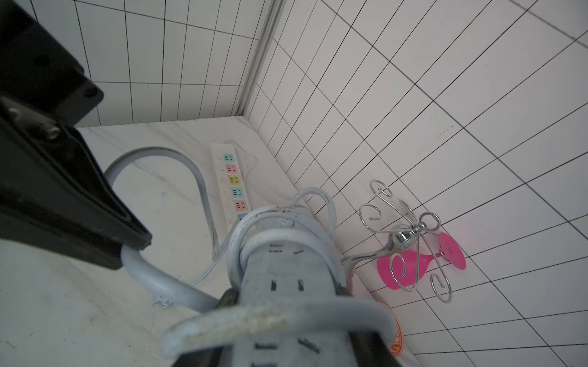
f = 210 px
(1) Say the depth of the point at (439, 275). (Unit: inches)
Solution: 19 in.
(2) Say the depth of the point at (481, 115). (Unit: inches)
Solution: 15 in.
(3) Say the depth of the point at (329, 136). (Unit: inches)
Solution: 25 in.
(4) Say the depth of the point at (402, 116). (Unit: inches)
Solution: 19 in.
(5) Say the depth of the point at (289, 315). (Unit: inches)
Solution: 3 in.
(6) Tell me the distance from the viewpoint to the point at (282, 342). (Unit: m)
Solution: Roughly 0.06 m from the viewpoint.
